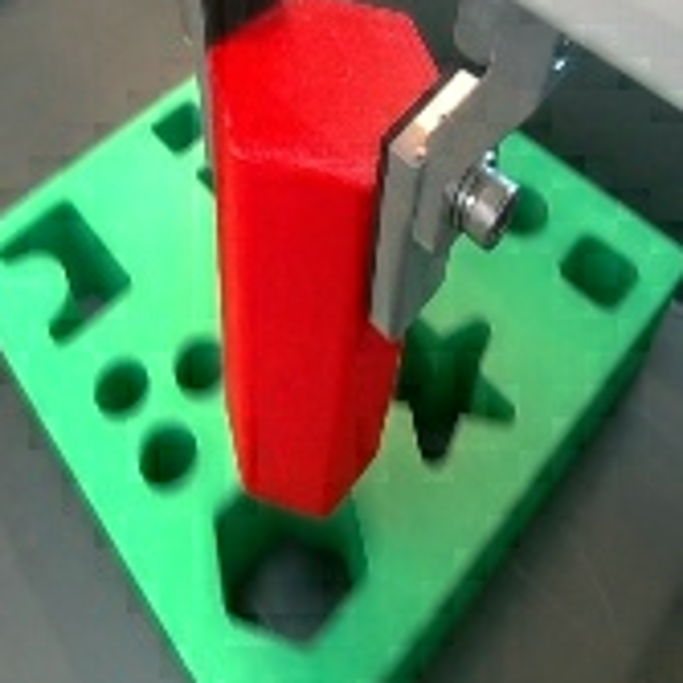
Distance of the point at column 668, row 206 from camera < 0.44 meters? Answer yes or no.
yes

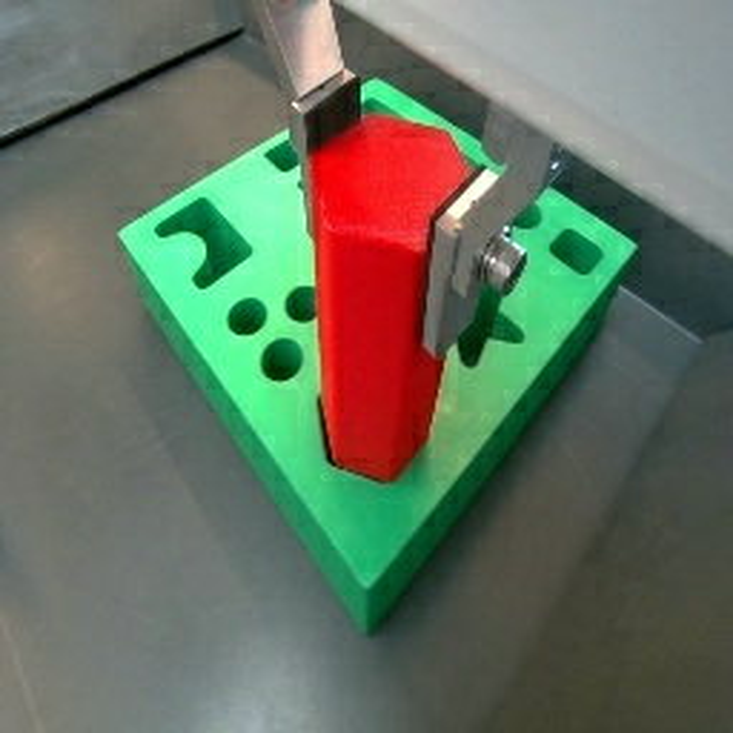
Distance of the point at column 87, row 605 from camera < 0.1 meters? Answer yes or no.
no

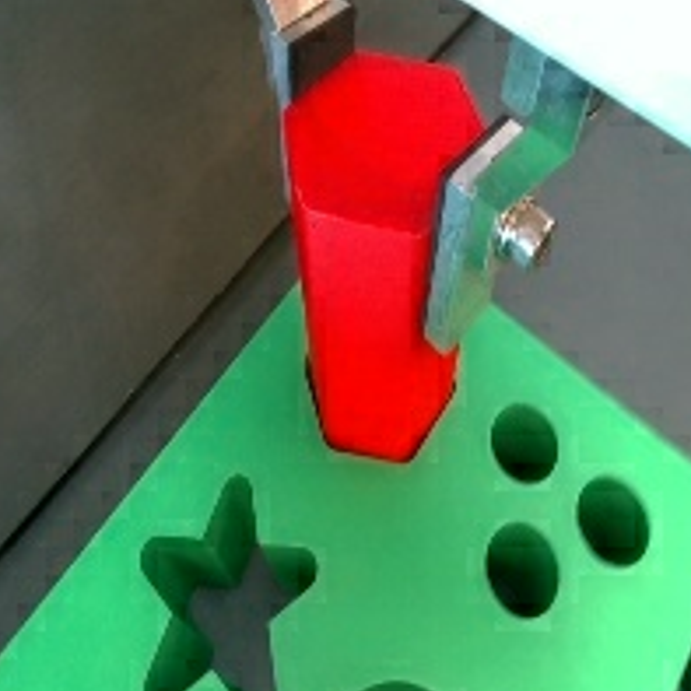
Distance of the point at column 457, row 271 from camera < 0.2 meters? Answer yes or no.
yes

